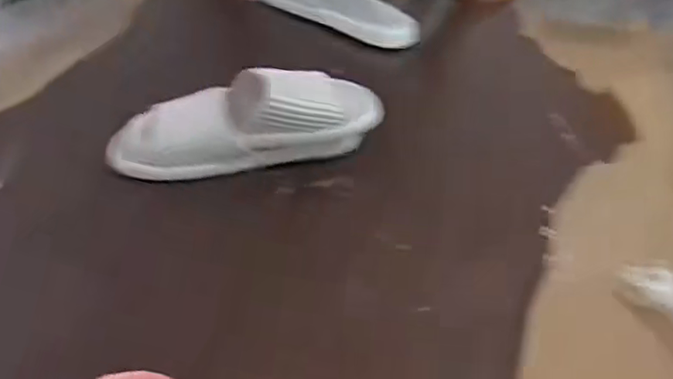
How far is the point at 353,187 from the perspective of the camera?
649 millimetres

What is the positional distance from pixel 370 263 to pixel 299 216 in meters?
0.087

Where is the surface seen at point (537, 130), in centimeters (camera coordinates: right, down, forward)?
(28.0, -8.2, 85.4)

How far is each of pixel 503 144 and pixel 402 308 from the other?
362mm

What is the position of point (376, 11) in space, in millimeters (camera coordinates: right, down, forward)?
(57, -255, 882)

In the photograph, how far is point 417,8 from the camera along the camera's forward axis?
1.052 metres

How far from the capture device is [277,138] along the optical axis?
0.624 metres

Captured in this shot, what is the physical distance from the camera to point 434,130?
2.993ft

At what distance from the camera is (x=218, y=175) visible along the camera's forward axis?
2.087 feet

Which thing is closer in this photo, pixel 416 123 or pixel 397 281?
pixel 397 281

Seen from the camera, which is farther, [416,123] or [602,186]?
[416,123]

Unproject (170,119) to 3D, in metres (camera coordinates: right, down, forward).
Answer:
(-0.174, -0.074, 0.645)

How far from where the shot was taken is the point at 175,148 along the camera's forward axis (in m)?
0.635

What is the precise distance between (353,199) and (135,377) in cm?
31.9

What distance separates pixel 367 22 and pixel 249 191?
357 millimetres

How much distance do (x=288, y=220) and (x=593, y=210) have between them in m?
0.309

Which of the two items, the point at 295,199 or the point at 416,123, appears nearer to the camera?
the point at 295,199

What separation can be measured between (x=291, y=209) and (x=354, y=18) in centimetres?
35.5

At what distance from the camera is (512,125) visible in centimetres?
87.4

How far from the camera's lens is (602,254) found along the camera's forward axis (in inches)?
23.11

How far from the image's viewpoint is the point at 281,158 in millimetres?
637
